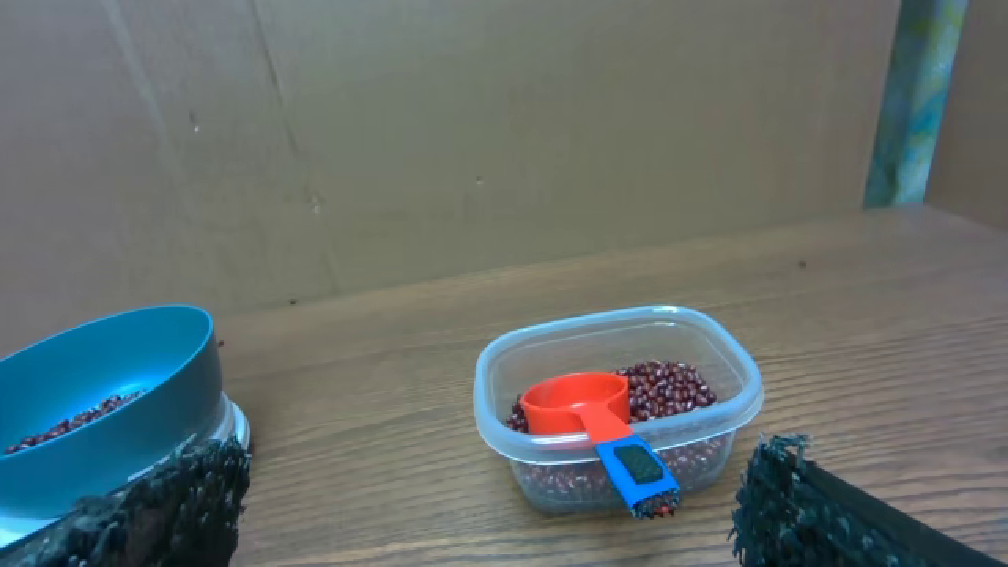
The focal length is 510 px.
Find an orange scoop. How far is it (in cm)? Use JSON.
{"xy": [564, 396], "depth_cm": 33.6}
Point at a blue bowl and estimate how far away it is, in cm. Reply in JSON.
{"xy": [145, 348], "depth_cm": 41.0}
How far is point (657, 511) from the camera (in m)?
0.20
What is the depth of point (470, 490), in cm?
32.9
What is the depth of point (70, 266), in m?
0.60
